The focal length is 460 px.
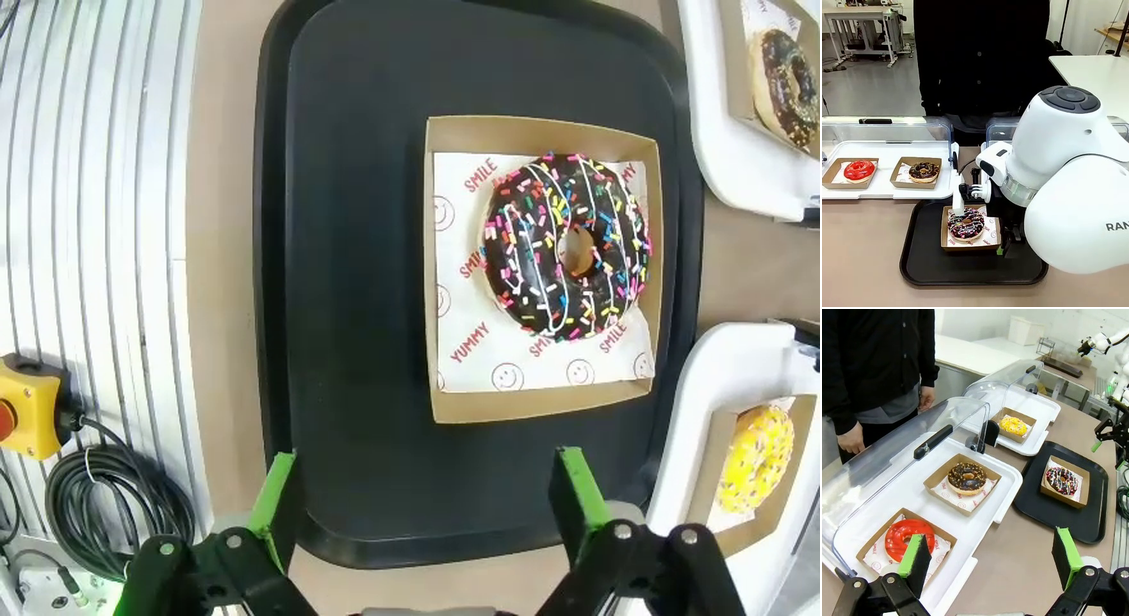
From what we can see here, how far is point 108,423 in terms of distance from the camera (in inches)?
14.17

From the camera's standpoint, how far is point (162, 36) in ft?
0.963

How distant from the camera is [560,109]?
239 millimetres

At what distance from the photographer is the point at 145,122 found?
30.7 cm

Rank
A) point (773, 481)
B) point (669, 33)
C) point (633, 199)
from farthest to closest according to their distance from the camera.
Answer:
point (773, 481)
point (669, 33)
point (633, 199)

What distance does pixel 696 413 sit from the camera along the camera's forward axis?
283mm

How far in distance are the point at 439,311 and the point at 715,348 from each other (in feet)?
0.622

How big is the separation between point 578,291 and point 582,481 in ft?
0.397

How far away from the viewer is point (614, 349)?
252 millimetres

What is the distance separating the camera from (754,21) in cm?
23.6

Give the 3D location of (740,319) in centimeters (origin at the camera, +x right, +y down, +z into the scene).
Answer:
(24.9, 0.1, 28.7)

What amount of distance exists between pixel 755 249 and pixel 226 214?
359 millimetres

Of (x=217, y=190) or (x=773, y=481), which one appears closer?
(x=217, y=190)

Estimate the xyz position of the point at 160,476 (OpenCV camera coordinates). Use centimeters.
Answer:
(-23.5, 14.9, 37.4)

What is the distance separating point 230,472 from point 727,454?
0.341 m

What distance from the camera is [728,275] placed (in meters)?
0.277

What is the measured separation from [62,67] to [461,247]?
38.1 cm

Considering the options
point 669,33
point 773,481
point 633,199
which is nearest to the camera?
point 633,199

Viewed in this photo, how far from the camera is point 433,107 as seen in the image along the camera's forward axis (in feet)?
0.750

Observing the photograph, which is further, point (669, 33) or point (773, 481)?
point (773, 481)

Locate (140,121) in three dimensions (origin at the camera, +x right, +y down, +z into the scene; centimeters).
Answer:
(-21.9, -15.8, 30.6)

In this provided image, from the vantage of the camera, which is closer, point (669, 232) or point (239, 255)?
point (239, 255)

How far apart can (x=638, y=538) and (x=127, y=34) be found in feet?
1.501
